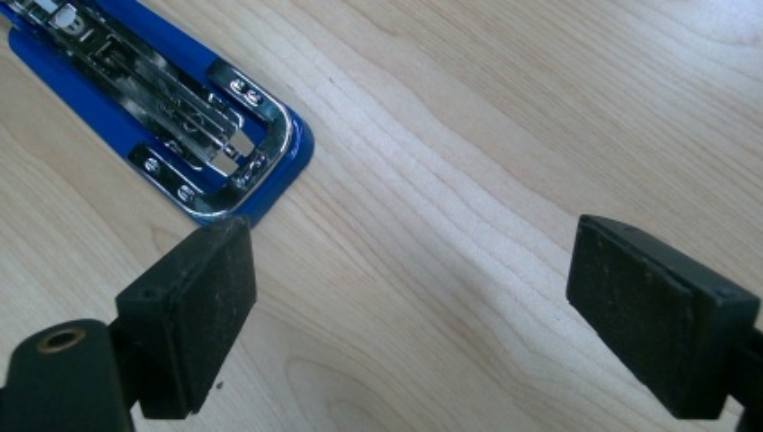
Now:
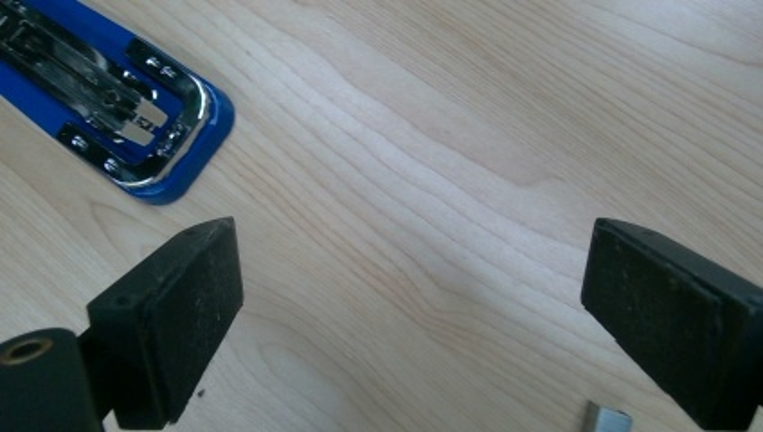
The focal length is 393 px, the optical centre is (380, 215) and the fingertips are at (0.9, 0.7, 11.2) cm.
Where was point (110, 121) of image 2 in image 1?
[193, 146]
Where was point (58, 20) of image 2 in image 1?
[141, 35]
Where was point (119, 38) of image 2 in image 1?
[201, 57]
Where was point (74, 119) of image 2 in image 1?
[149, 140]
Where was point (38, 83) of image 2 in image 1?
[116, 100]
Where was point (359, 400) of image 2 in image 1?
out of view
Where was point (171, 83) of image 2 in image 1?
[257, 109]
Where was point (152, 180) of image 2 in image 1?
[226, 212]
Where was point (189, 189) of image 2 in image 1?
[260, 222]
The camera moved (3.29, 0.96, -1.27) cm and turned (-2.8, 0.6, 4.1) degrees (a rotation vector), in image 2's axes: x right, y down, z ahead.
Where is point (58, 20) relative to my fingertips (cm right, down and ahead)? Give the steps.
Match in image 1: (141, 35)
Lens distortion: small
With the camera's turn undone = (141, 35) rotated by (2.8, -0.6, -4.1) degrees = (116, 28)
Shift in x = 116 - 58 = 58 px
Pixels from centre = 116 - 380 = -264 px
Depth = (focal length * move right - pixels from centre * move ahead) / shift = (393 * 3.29 - (-264) * (-1.27)) / 58 = (1292.97 - 335.28) / 58 = 957.69 / 58 = 16.5 cm
Right of the camera ~ -13.7 cm
Down from the camera ~ -8.3 cm
Offset = (right, down, depth) - fingertips = (-13.7, -8.3, 16.5) - (0.9, 0.7, 11.2) = (-14.6, -9.0, 5.3) cm
Between the fingers? no
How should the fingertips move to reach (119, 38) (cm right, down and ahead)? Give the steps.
Match in image 1: (201, 57)
Lens distortion: small
With the camera's turn undone = (201, 57) rotated by (2.8, -0.6, -4.1) degrees = (180, 47)
Shift in x = 180 - 119 = 61 px
Pixels from centre = 180 - 380 = -200 px
Depth = (focal length * move right - pixels from centre * move ahead) / shift = (393 * 3.29 - (-200) * (-1.27)) / 61 = (1292.97 - 254) / 61 = 1038.97 / 61 = 17.0 cm
Right of the camera ~ -11.4 cm
Down from the camera ~ -7.8 cm
Offset = (right, down, depth) - fingertips = (-11.4, -7.8, 17.0) - (0.9, 0.7, 11.2) = (-12.3, -8.5, 5.8) cm
Between the fingers? no
